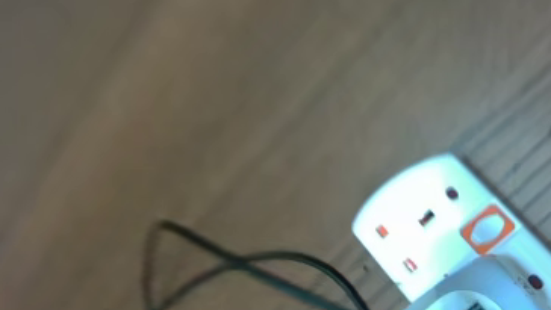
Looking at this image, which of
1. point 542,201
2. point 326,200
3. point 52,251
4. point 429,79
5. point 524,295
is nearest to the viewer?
point 524,295

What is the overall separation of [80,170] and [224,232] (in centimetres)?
17.2

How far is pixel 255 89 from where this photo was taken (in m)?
0.341

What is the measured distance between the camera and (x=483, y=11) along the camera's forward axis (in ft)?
0.840

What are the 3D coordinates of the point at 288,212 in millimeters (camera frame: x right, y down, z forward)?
(9, 37, 314)

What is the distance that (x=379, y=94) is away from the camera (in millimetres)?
286

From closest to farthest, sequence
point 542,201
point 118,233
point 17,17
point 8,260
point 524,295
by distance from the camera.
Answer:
1. point 524,295
2. point 542,201
3. point 17,17
4. point 118,233
5. point 8,260

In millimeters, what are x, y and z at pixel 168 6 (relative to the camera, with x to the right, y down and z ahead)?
(-81, -114, 398)

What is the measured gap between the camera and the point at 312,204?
304 mm

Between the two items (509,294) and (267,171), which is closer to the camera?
(509,294)

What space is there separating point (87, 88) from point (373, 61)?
26.4cm

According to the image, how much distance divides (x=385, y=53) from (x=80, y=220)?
299 millimetres

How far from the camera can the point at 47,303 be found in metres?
0.454

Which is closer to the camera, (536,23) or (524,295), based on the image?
(524,295)

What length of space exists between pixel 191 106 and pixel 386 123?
157 millimetres

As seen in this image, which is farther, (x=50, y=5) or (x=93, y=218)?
(x=93, y=218)

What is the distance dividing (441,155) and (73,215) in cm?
32.7

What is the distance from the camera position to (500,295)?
7.11 inches

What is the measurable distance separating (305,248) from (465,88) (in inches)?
5.28

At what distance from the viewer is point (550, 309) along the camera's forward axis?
18.6cm

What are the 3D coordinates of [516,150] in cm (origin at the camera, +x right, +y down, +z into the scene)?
(12.2, -0.2, 23.7)

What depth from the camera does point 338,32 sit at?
30.7 cm

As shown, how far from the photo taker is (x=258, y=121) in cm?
33.6
